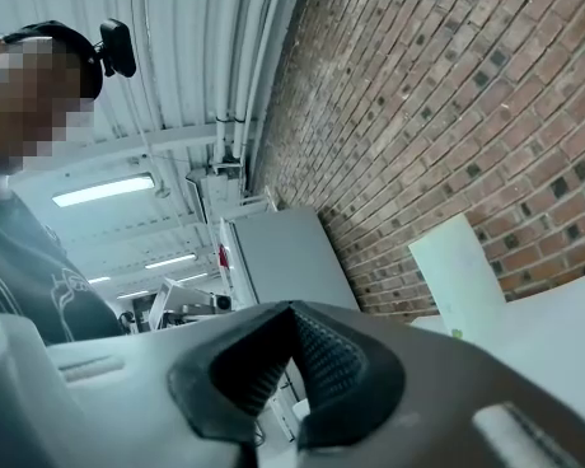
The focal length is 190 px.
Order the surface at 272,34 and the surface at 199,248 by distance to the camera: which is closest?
the surface at 272,34

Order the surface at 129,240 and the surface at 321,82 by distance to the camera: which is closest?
the surface at 321,82

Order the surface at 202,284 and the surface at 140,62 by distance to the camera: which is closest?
the surface at 140,62

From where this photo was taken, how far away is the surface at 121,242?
~2.75 meters

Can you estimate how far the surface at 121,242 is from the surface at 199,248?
~1.55 meters

